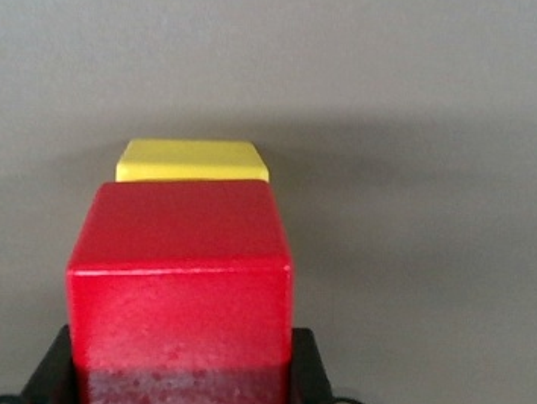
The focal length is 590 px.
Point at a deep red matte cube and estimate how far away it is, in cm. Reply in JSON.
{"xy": [179, 269], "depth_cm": 12.7}
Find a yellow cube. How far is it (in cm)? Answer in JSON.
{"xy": [149, 158], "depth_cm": 20.4}
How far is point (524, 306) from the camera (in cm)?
25.8
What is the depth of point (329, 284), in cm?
25.0
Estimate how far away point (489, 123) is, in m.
0.241
